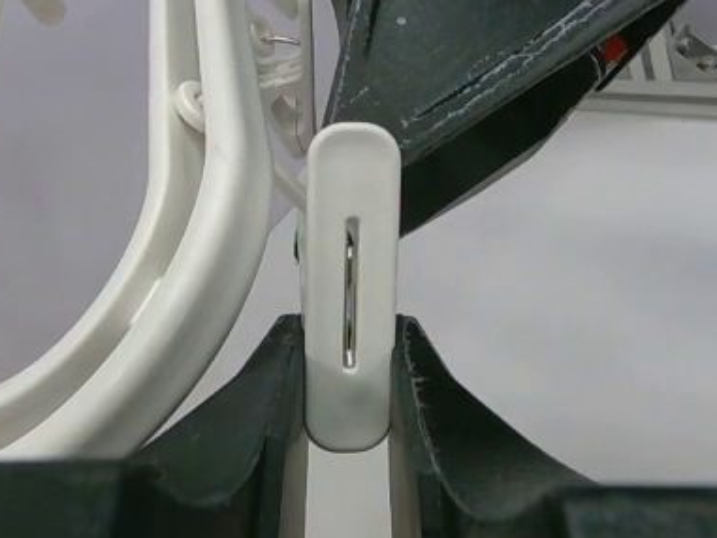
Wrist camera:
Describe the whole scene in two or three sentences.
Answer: Two dark gripper fingers hold an upright, rounded piece with a narrow slot down its middle. Curved tubes and some clip-like parts are on the left, and a scuffed dark piece of equipment comes in from the top. The background is a plain pale surface, with part of a metal-looking frame at the upper right.
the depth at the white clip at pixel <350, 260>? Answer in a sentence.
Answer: The depth at the white clip at pixel <350, 260> is 12.2cm.
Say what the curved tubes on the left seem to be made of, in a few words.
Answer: Smooth, glossy plastic
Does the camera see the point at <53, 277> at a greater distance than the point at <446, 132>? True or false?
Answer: True
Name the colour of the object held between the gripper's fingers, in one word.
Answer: White
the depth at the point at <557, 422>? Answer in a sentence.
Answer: From the viewpoint of this photo, the point at <557, 422> is 52.9cm away.
